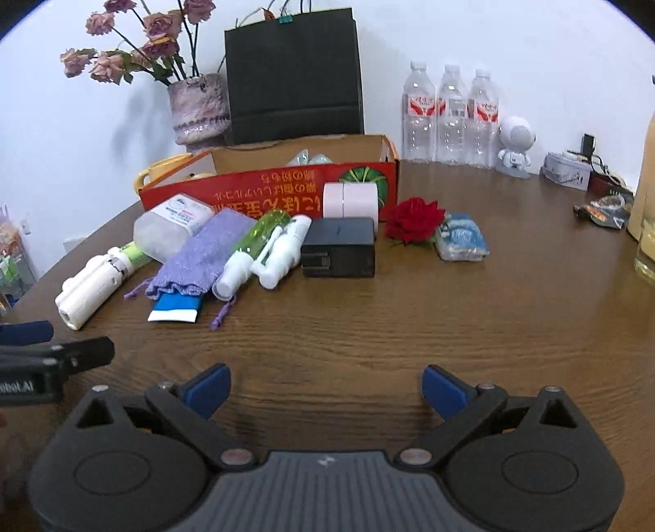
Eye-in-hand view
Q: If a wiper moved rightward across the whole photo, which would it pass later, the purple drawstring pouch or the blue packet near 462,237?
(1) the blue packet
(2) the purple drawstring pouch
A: 1
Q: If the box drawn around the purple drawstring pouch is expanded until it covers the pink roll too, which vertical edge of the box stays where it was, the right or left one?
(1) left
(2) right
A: 1
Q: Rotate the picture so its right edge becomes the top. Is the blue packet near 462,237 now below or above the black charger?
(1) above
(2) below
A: 1
